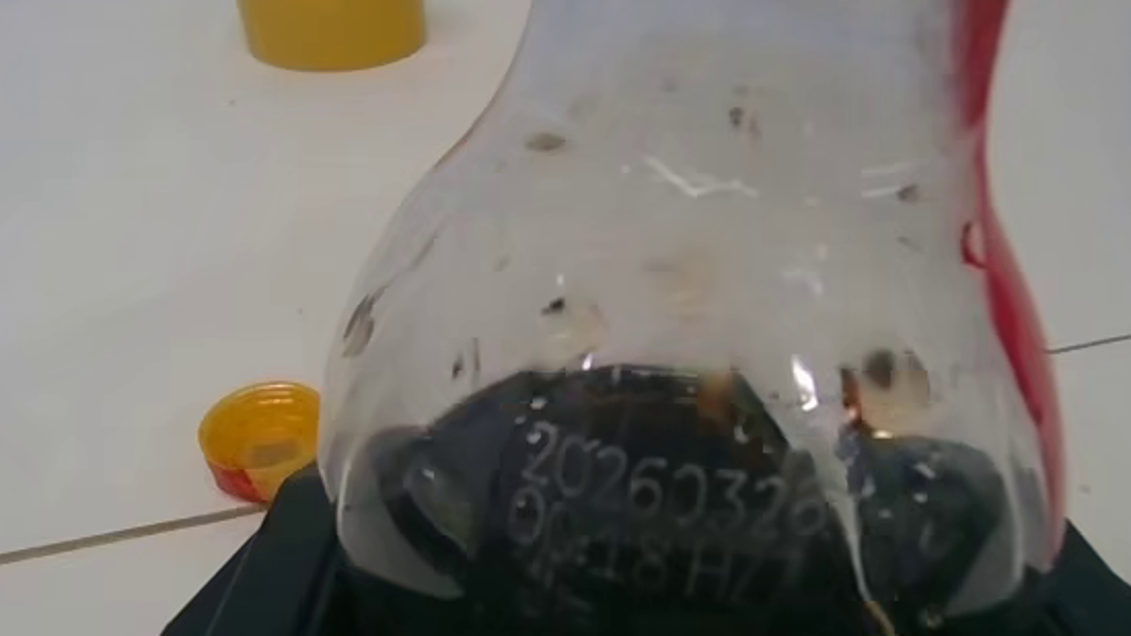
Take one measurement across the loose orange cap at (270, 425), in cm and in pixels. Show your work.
Actual size ≈ 3.0 cm
Edge pixels: (214, 479), (311, 387)
Apparent size = √((311 − 214)² + (479 − 387)²) = 134 px
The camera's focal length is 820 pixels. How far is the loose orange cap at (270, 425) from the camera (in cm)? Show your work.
Distance from the camera = focal length × actual size ÷ apparent size = 820 × 3.0 ÷ 134 = 18.4 cm
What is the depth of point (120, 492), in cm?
18.7
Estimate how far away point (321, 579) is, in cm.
6.7
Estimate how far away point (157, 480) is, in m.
0.190
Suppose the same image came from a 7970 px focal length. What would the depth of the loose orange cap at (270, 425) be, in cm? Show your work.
Distance from the camera = focal length × actual size ÷ apparent size = 7970 × 3.0 ÷ 134 = 178.4 cm
